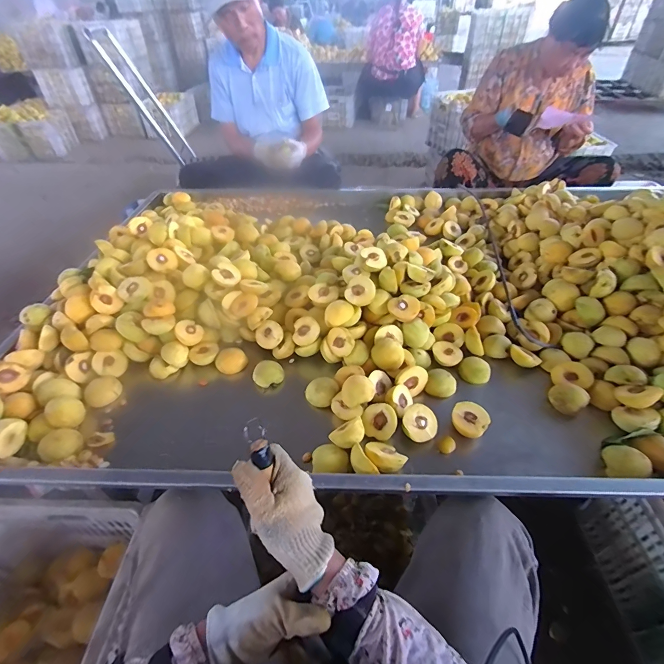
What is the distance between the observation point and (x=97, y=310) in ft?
2.476

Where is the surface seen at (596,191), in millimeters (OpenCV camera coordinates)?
(941, -501, 1295)

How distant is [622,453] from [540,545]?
0.907 ft

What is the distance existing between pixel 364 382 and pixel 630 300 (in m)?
0.597

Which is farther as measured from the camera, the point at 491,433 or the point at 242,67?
the point at 242,67

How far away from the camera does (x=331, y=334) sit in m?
0.720

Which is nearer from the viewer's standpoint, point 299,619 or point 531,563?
point 299,619

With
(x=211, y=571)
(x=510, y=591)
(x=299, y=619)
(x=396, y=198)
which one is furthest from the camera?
(x=396, y=198)

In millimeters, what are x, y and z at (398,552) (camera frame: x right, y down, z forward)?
(128, 424, 698)

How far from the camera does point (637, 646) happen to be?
686 mm

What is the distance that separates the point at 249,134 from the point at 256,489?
5.402 feet

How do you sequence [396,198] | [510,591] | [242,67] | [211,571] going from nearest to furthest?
1. [510,591]
2. [211,571]
3. [396,198]
4. [242,67]

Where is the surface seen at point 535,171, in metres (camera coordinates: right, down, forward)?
(0.916, -0.727, 1.642)

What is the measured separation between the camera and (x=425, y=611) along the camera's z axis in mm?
439

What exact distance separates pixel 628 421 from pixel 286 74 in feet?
5.203

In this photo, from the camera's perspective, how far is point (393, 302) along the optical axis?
0.738 m

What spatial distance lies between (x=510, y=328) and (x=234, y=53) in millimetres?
1421

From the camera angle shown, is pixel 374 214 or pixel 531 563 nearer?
pixel 531 563

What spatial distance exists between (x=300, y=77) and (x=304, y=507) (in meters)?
1.612

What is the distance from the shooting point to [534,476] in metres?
0.538

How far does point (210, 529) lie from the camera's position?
0.535 meters

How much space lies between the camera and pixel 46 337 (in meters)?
0.725

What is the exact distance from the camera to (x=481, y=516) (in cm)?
49.5
